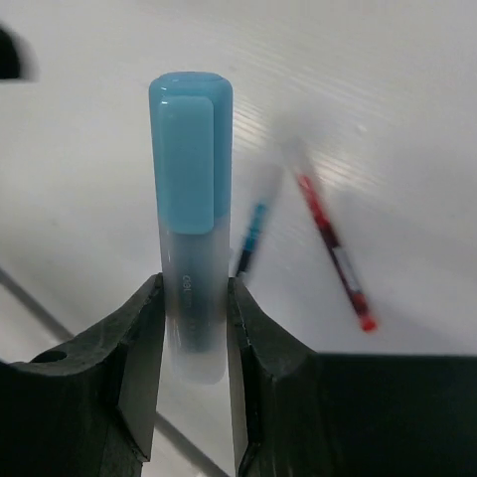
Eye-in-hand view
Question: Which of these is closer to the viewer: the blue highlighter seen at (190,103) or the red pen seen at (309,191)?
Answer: It's the blue highlighter.

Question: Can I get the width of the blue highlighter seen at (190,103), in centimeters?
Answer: I'd estimate 2.2 cm.

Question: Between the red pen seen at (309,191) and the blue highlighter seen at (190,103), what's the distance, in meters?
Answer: About 0.186 m, straight-line.

